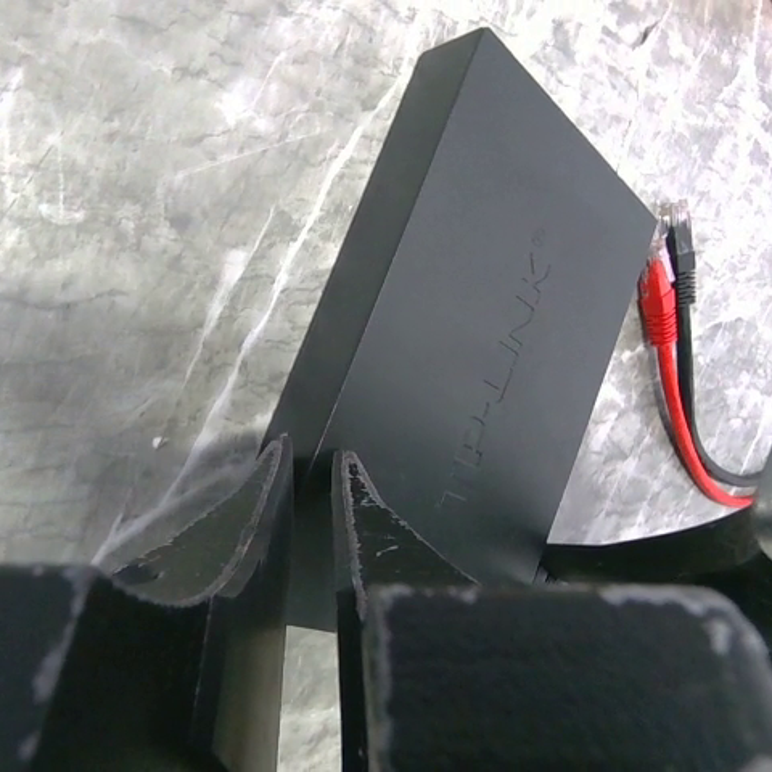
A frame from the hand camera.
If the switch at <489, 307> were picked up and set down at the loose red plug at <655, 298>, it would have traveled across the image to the right.
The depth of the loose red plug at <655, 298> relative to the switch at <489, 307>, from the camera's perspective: farther.
